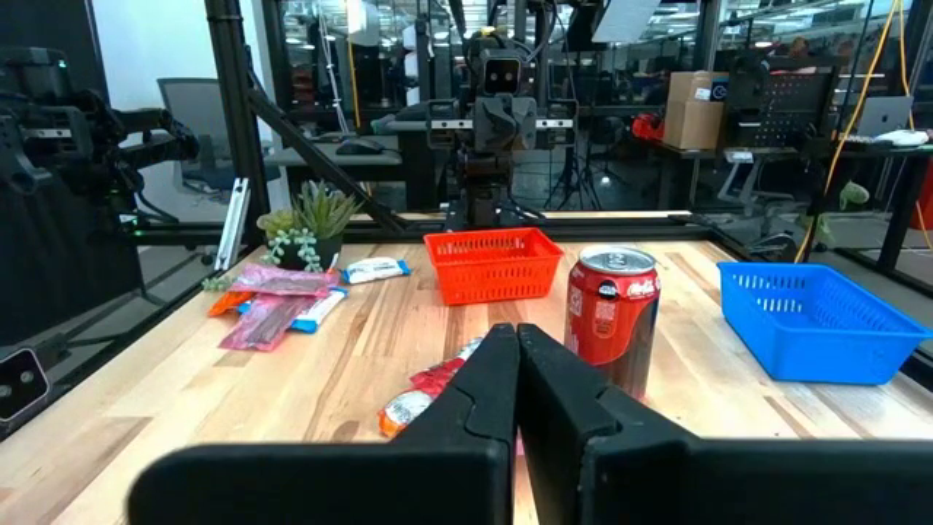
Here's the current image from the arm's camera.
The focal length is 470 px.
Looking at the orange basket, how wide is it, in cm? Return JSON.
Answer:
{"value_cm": 14}
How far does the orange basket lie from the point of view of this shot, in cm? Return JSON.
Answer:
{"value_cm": 53}
